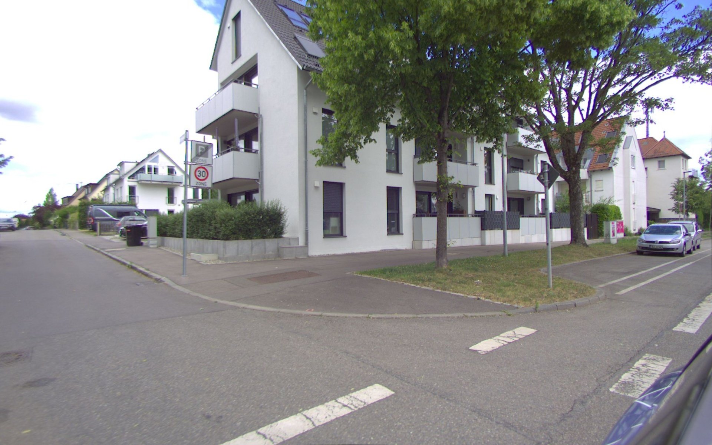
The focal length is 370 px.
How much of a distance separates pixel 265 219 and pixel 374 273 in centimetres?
524

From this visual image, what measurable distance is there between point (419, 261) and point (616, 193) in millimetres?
33615

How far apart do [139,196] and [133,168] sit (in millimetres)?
3468

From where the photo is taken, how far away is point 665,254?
16671 mm

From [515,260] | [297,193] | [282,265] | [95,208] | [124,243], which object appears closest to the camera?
[282,265]

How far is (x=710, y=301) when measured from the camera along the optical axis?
22.6 feet

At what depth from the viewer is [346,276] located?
29.4 ft

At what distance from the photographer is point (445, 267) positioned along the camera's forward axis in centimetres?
957

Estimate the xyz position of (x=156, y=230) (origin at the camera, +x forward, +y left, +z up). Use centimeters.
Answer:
(1776, 940, -58)

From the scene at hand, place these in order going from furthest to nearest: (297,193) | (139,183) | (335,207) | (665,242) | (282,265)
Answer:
(139,183)
(665,242)
(335,207)
(297,193)
(282,265)

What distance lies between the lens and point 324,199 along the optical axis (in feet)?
48.7

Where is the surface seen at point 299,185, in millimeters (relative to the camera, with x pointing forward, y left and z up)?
(13936, 1941, 1183)

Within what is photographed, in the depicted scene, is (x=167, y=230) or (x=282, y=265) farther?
(x=167, y=230)

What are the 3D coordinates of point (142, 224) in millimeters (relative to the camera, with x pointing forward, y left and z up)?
(18982, 10755, -308)

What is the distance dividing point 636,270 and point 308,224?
10.7 metres

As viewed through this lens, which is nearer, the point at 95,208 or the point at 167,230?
the point at 167,230

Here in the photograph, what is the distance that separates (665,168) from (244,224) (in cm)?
6450

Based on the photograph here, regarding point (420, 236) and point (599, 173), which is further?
point (599, 173)

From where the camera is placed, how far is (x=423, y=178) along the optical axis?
17852 millimetres

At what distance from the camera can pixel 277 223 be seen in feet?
44.2

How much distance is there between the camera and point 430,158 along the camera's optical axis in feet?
40.7

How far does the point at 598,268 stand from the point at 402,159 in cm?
911

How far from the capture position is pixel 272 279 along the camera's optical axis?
892 cm
